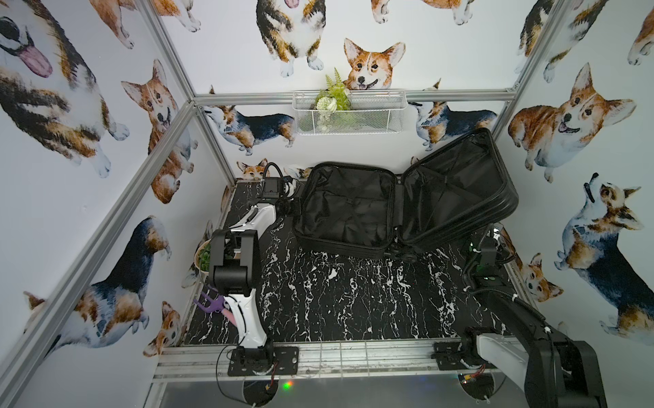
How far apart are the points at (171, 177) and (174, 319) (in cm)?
46.5
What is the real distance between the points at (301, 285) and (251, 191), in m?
0.537
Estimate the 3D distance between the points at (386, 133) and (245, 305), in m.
0.713
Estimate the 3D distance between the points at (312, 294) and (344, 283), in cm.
11.8
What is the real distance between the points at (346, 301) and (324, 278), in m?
0.112
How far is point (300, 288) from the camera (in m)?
0.899
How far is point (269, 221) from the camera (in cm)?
68.9
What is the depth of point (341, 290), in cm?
89.2
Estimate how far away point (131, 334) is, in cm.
65.9
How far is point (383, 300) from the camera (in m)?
0.868
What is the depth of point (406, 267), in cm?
94.9
